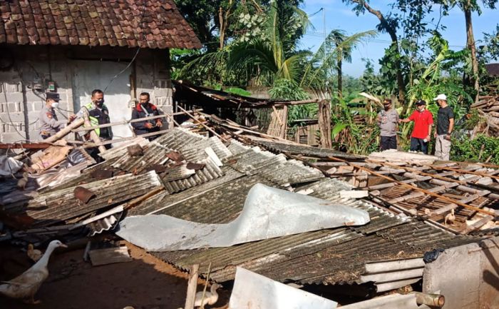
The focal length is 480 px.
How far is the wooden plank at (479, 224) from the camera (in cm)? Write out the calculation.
Edge pixels: (461, 233), (493, 216)
True size ≈ 43.3 cm
Apparent size = √((493 − 461)² + (233 − 216)²) = 36 px
Depth = focal length × true size ÷ apparent size = 480 × 43.3 ÷ 36 = 577.3 cm
